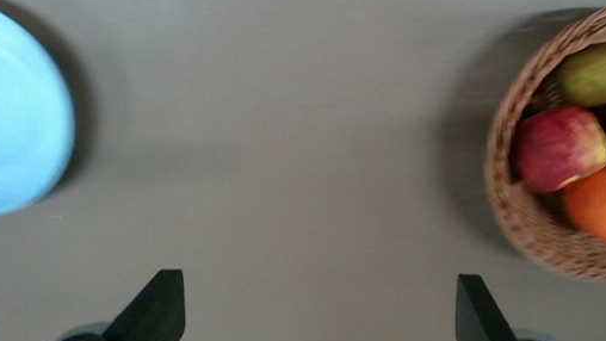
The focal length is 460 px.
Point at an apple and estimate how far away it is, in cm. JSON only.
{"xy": [561, 146], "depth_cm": 35.3}
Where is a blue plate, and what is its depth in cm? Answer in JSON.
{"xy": [5, 128], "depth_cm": 41.5}
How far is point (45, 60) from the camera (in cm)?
38.6
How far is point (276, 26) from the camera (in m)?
0.403
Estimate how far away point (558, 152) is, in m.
0.353
